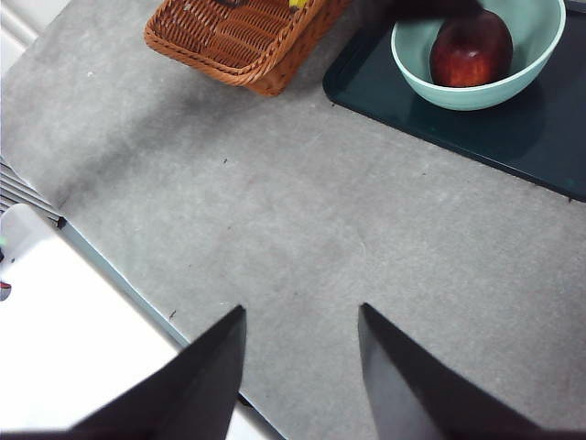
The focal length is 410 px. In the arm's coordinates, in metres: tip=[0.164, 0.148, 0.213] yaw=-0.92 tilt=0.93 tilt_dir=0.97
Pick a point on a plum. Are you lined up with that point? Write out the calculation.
Plum: at (472, 48)
Spot straight below the gripper: (409, 389)
Offset right in the picture ≈ 0.082 m
Offset up in the picture ≈ 0.219 m
Picture right, in the arm's axes = (cos(yaw), sin(yaw)) = (cos(-0.92), sin(-0.92)) = (0.606, -0.796)
Picture up, in the arm's axes = (-sin(yaw), cos(yaw)) = (0.796, 0.606)
Move = offset right × picture right + offset up × picture up = 0.082 × (0.606, -0.796) + 0.219 × (0.796, 0.606) = (0.224, 0.067) m
Goal = tip + move = (0.164, 0.148) + (0.224, 0.067) = (0.388, 0.215) m
Length of the move = √(0.224² + 0.067²) = 0.234 m
Lined up (within 0.02 m)? 0.234 ≥ 0.02, so no
